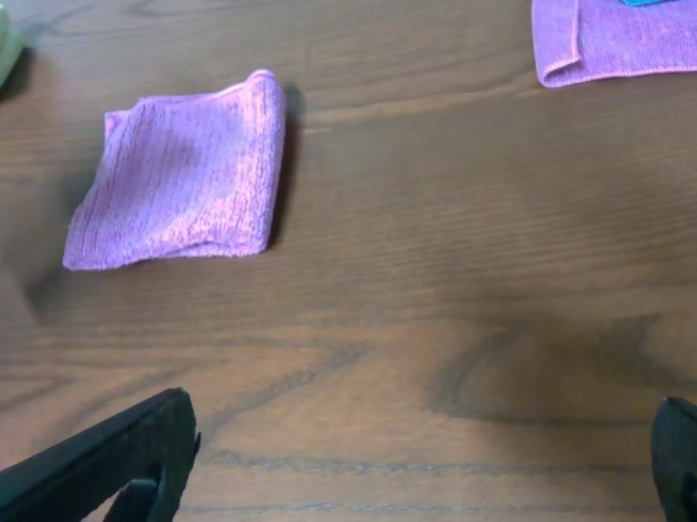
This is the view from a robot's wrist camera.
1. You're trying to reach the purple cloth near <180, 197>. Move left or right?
left
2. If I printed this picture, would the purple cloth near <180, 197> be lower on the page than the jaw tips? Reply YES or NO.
NO
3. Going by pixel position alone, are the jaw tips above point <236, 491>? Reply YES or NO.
YES
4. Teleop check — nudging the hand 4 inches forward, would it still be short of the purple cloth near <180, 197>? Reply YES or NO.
YES
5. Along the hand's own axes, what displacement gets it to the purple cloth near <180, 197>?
6.8 inches left, 1.1 inches down, 9.9 inches forward
